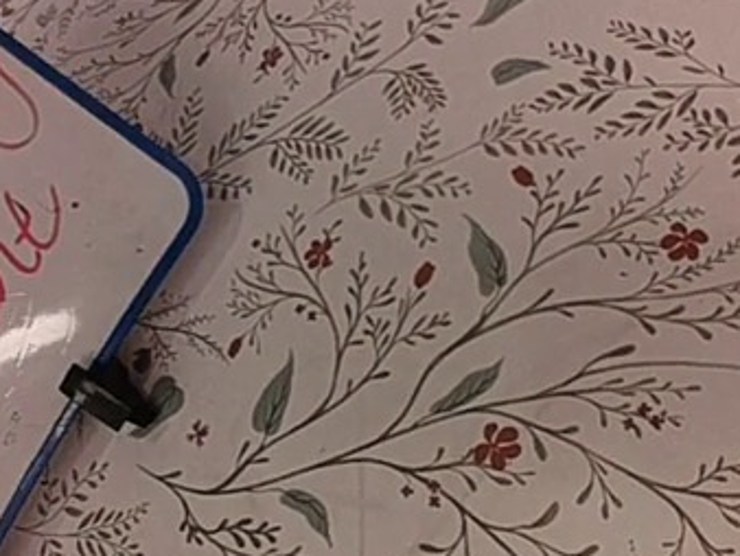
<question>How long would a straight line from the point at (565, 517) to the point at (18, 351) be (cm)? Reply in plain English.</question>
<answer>Roughly 22.5 cm in a straight line.</answer>
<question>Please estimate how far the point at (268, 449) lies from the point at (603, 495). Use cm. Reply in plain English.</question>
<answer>Approximately 12.5 cm.</answer>
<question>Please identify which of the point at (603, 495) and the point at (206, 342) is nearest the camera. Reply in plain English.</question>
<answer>The point at (603, 495), by the look of it.</answer>
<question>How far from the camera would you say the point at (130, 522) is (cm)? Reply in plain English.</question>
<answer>Close to 29.4 cm.</answer>
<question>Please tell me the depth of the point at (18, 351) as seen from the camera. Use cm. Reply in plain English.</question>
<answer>29.0 cm or so.</answer>
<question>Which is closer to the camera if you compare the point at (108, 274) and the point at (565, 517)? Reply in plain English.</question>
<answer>Pretty sure it's the point at (565, 517).</answer>
